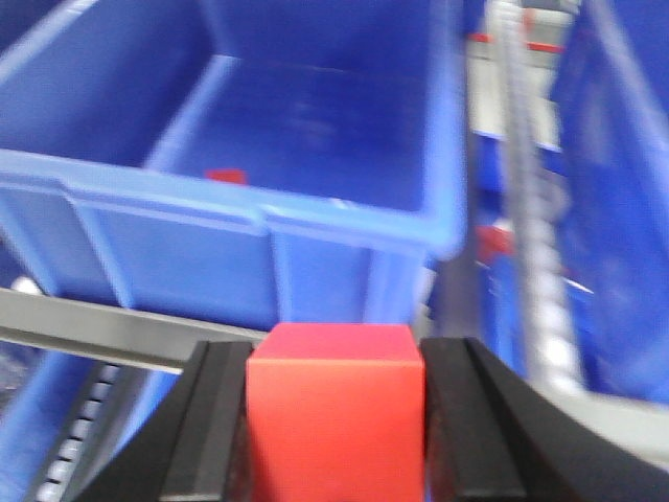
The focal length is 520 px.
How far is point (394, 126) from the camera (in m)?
0.66
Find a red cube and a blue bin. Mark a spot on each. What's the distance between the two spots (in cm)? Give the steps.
Red cube: pixel (336, 391), depth ≈ 9.5 cm
Blue bin: pixel (332, 99), depth ≈ 69.0 cm
Gap in the image plane ≈ 20.8 cm
Depth gap = 69.0 - 9.5 = 59.5 cm
Straight-line distance = √(gap in the image plane² + depth gap²) = √(20.8² + 59.5²) = 63.0 cm
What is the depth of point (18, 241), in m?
0.39
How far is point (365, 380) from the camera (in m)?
0.10
